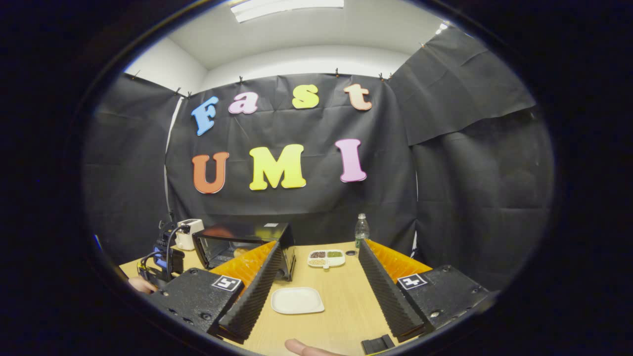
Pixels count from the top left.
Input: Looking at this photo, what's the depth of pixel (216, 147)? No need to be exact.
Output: Roughly 933 mm from the viewpoint.
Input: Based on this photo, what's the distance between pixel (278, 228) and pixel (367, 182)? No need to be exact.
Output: Approximately 649 mm.
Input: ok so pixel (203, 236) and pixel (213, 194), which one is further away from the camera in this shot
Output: Pixel (213, 194), it's more distant.
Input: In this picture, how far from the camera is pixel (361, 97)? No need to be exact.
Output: I'd say 1012 mm.
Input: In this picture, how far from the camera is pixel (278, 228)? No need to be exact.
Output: 555 mm, roughly.
